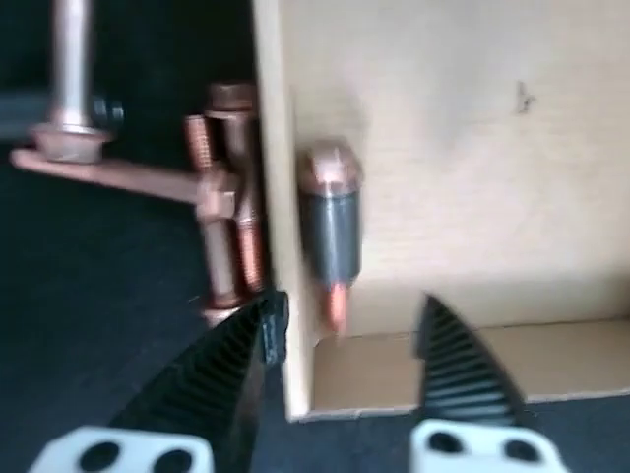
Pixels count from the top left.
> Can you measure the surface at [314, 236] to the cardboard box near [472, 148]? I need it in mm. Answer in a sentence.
A string stretched from the surface at [314, 236] to the cardboard box near [472, 148] would measure 72 millimeters.
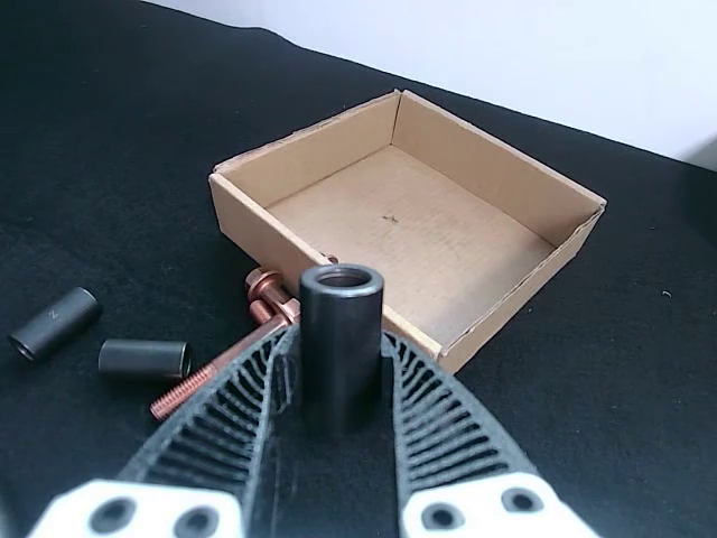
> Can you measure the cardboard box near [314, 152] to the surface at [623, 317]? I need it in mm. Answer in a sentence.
A string stretched from the cardboard box near [314, 152] to the surface at [623, 317] would measure 207 millimeters.
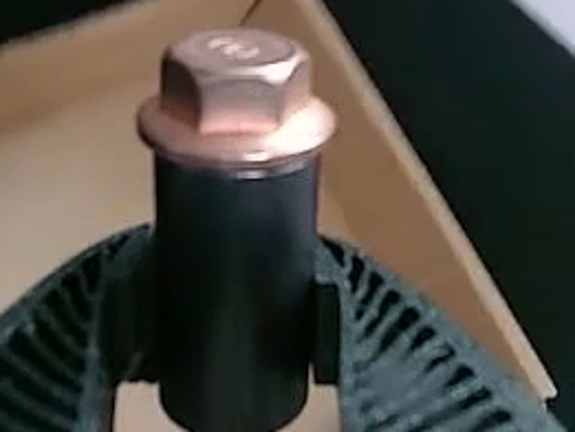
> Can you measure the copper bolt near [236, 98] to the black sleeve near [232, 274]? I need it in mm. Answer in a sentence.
A string stretched from the copper bolt near [236, 98] to the black sleeve near [232, 274] would measure 22 millimeters.
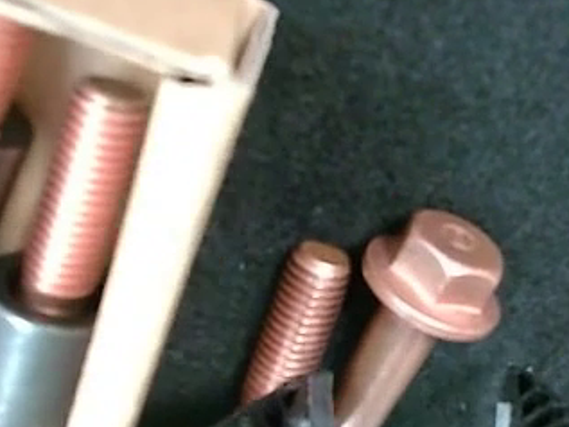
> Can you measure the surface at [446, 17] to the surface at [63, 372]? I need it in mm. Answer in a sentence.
A string stretched from the surface at [446, 17] to the surface at [63, 372] would measure 84 millimeters.
